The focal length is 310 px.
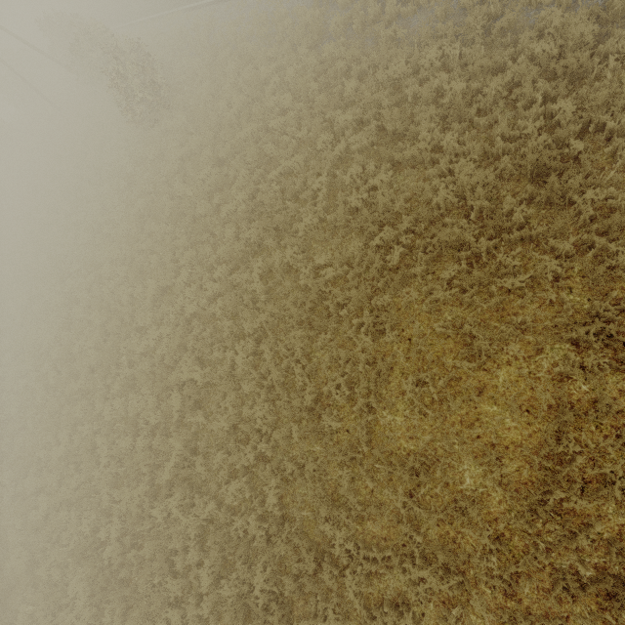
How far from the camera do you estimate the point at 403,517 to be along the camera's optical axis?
586 centimetres

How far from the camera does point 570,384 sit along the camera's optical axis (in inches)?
214

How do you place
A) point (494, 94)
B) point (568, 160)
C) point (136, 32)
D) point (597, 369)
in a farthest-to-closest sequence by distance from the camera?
point (136, 32)
point (494, 94)
point (568, 160)
point (597, 369)

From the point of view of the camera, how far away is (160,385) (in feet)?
31.2

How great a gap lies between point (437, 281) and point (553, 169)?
126 inches

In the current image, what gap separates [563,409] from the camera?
5098 millimetres

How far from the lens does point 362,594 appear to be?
6.03 m

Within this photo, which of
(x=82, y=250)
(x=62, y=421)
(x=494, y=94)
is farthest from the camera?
(x=82, y=250)

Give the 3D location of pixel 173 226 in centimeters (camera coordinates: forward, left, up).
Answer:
(1305, 581, 361)

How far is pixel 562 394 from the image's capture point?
5254 millimetres

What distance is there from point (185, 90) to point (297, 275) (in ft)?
45.5

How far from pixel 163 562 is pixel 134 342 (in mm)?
6811

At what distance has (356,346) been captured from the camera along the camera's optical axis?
7609mm

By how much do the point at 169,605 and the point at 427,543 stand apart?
22.4 ft

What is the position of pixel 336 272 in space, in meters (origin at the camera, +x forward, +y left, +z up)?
(8.24, -0.63, 1.04)

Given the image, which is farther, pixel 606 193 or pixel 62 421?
pixel 62 421

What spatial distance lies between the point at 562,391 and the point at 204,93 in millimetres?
17373

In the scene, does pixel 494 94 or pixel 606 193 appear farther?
pixel 494 94

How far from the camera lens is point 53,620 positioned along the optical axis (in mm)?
9727

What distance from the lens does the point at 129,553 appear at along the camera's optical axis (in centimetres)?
852

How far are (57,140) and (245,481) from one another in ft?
98.9

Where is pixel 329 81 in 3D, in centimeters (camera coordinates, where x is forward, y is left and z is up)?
(1066, -58, 788)

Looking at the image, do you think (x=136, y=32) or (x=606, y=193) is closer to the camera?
(x=606, y=193)
